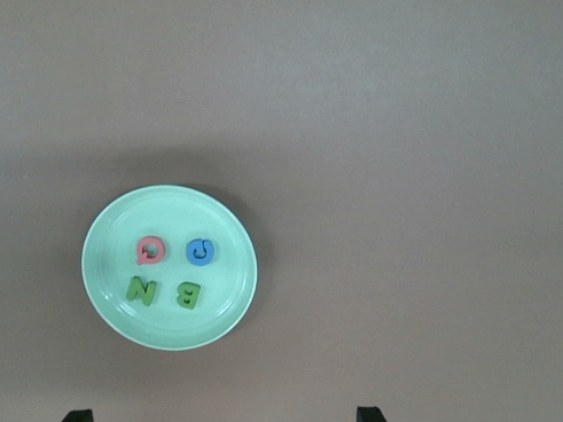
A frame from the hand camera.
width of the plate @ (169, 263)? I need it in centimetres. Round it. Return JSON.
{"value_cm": 20}
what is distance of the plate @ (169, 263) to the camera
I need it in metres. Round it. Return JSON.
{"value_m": 0.52}
